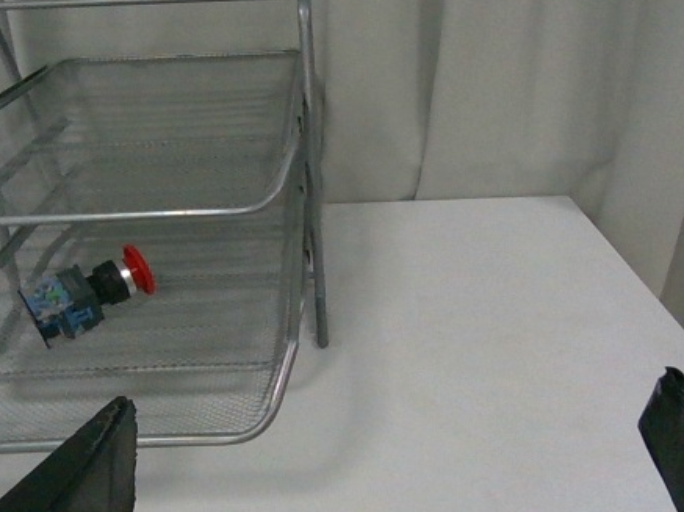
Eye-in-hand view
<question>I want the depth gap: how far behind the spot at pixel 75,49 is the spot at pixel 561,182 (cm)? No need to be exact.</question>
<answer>14 cm.</answer>
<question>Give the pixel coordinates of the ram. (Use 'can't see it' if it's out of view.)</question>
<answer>can't see it</answer>
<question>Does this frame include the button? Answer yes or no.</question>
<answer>Yes.</answer>
